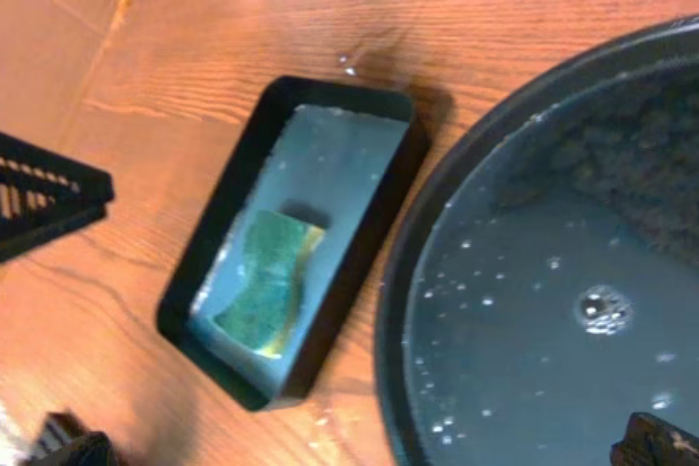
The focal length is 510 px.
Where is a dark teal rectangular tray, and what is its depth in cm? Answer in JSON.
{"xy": [375, 155], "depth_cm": 42.9}
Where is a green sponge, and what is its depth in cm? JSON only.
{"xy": [268, 281], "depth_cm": 42.4}
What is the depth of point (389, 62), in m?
0.46
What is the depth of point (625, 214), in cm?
29.8
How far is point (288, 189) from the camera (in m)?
0.48
